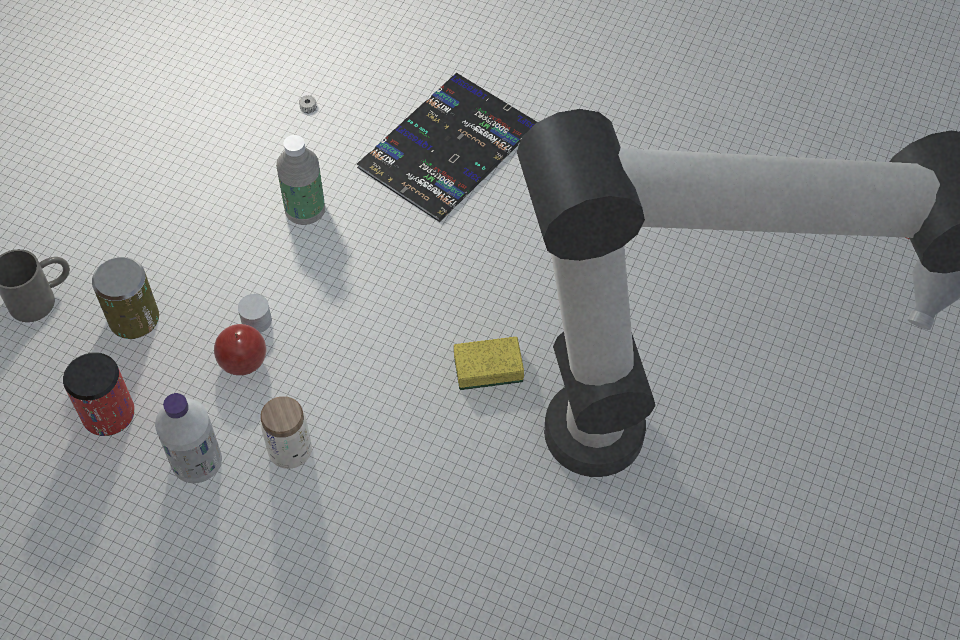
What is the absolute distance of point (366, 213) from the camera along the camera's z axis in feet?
6.871

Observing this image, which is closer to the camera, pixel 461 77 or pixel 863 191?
pixel 863 191

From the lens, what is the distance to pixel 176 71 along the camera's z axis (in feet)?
7.374

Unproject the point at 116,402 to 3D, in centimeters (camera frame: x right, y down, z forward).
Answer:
(-49.0, 11.1, 183.1)

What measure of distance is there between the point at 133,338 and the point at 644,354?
739mm

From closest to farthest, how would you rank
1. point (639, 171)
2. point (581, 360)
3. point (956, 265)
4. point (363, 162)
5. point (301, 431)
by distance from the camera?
point (639, 171), point (956, 265), point (581, 360), point (301, 431), point (363, 162)

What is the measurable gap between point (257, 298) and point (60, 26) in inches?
27.31

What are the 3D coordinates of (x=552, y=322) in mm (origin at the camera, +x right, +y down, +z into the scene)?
(106, 4, 1990)

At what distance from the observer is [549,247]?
4.526ft

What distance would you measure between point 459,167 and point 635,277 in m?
0.332

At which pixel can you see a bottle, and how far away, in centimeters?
(188, 439), 175.1 centimeters

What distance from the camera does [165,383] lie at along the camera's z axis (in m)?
1.931

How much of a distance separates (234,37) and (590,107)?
2.010ft

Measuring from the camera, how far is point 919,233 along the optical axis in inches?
57.07

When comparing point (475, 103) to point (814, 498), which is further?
point (475, 103)

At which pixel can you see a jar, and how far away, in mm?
[285,432], 1773 mm

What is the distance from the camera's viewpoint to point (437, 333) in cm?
197.9

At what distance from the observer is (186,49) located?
227.4cm

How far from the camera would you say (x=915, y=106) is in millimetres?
2219
